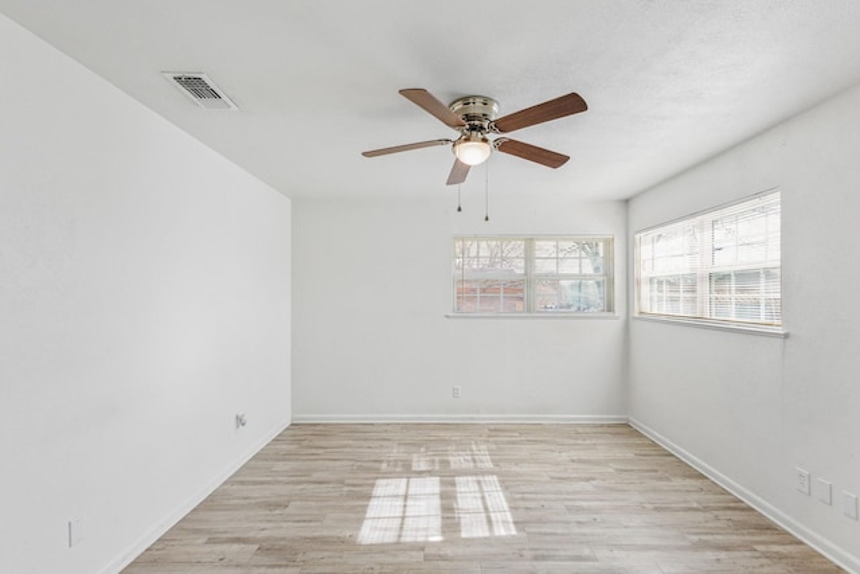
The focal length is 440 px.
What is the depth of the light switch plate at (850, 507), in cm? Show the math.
Edge pixels: (849, 492), (852, 519)
Real size ≈ 13.7 cm
Size in the image = sqrt((852 - 849)^2 + (519 - 492)^2) = 27 px
Distance from the camera = focal length * real size / size in the image = 440 * 13.7 / 27 = 223.3 cm
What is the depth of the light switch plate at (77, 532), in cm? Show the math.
Edge pixels: (76, 518), (76, 546)
Real size ≈ 12.1 cm
Size in the image = 546 - 518 = 28 px
Distance from the camera = focal length * real size / size in the image = 440 * 12.1 / 28 = 190.1 cm
